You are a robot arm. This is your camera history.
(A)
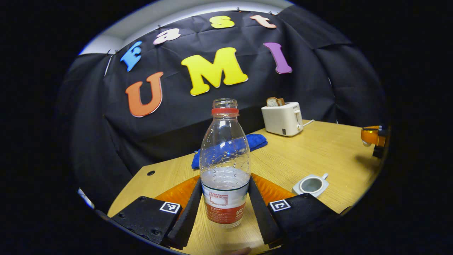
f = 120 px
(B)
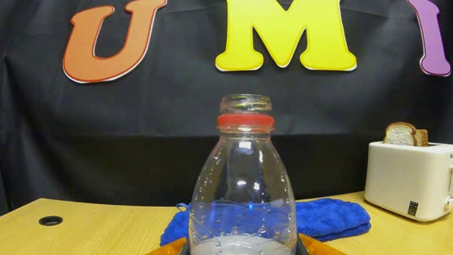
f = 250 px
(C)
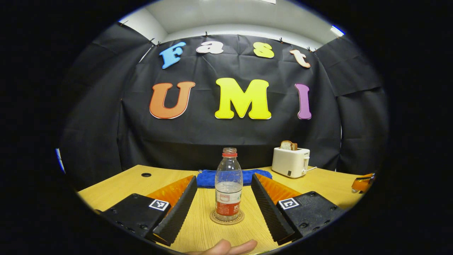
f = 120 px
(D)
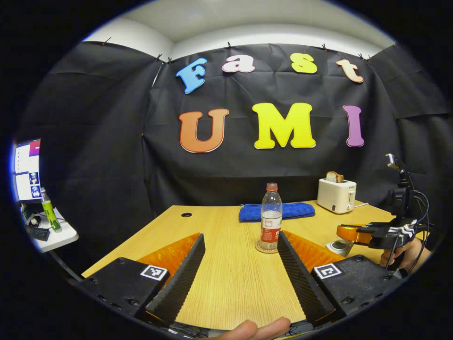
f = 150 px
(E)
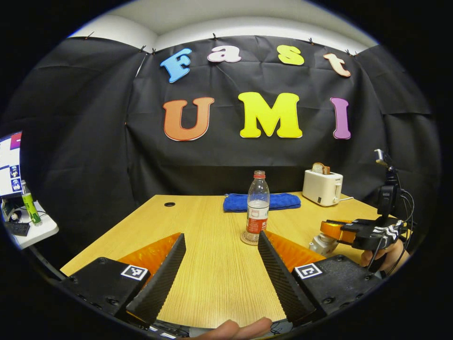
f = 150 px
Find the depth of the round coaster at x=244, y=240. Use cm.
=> I'd estimate 38.4 centimeters.
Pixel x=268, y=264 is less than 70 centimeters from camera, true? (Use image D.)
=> yes
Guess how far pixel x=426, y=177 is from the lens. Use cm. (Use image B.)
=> Pixel x=426, y=177 sits about 30.9 centimeters away.
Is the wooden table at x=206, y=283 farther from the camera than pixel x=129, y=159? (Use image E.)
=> no
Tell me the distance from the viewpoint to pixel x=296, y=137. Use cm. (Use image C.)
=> The camera is 65.6 centimeters from pixel x=296, y=137.
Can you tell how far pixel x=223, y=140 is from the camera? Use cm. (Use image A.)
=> Roughly 10.4 centimeters from the viewpoint.
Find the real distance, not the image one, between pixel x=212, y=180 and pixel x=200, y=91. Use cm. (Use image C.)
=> Estimated: 55.1 centimeters.
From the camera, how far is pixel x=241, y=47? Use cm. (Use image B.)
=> Estimated at 52.4 centimeters.
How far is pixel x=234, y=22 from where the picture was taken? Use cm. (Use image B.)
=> Somewhere near 52.8 centimeters.
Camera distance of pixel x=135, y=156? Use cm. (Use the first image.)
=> 56.2 centimeters, roughly.
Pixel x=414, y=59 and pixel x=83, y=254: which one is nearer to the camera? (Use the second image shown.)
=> Closer: pixel x=83, y=254
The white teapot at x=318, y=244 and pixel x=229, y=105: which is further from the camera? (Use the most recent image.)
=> That would be pixel x=229, y=105.
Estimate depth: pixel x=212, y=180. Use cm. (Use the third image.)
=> About 42.4 centimeters from the camera.
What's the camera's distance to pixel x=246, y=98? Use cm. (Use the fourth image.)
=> About 76.9 centimeters.
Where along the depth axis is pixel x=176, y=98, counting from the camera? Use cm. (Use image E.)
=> Approximately 76.1 centimeters.
